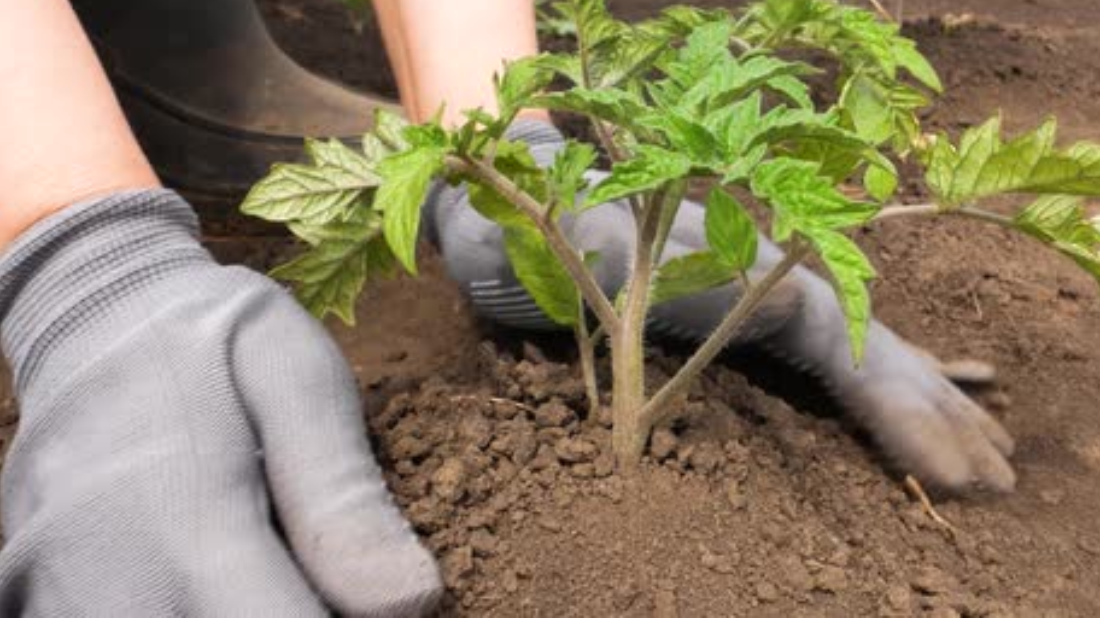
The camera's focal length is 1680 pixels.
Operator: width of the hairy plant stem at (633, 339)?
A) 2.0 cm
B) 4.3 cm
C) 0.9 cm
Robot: C) 0.9 cm
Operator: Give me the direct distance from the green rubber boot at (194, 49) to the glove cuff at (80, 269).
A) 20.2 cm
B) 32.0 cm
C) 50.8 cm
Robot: B) 32.0 cm
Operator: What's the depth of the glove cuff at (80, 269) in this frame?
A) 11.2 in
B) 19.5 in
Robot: B) 19.5 in
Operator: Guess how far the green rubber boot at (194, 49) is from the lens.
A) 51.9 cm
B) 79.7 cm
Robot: B) 79.7 cm
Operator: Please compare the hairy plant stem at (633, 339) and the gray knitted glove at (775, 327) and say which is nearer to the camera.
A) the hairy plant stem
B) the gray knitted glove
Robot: A) the hairy plant stem
